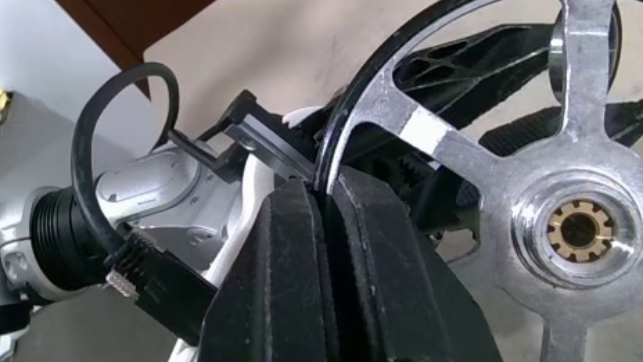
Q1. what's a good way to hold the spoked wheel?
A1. grip it firmly by the rim

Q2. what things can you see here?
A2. spoked metal wheel, black gripper fingers, robot arm, black cable

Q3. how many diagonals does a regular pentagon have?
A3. a regular pentagon has five diagonals.

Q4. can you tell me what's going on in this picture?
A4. a black gripper is at the rim of a silver spoked wheel with a dark edge, with a robot arm and a black cable off to the left.

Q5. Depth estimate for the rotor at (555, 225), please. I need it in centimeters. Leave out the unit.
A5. 10

